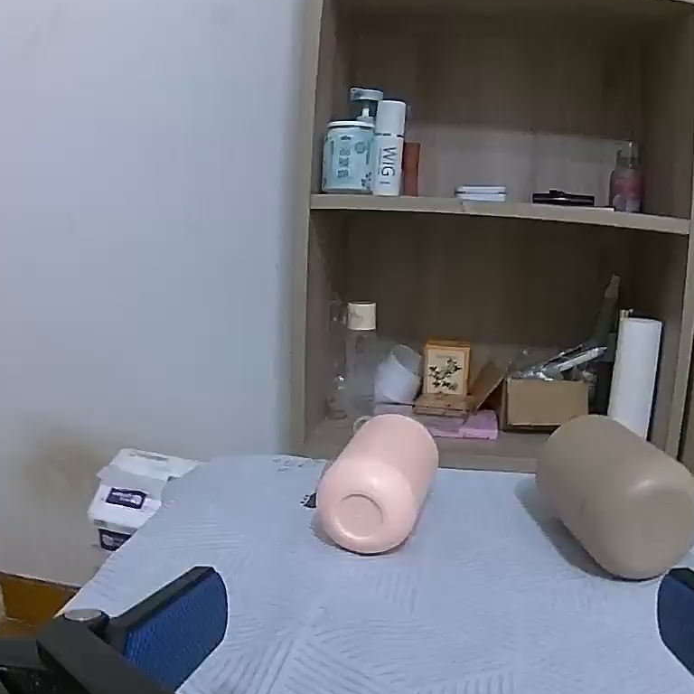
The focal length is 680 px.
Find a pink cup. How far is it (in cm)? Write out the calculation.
Pixel: (373, 488)
Edges: (331, 464), (423, 502)
Apparent size = √((423 - 331)² + (502 - 464)²) = 100 px
Real size ≈ 5.8 cm
Depth = focal length × real size / apparent size = 680 × 5.8 / 100 = 39.4 cm
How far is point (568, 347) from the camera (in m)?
1.062
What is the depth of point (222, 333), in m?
1.153
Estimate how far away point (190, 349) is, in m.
1.166
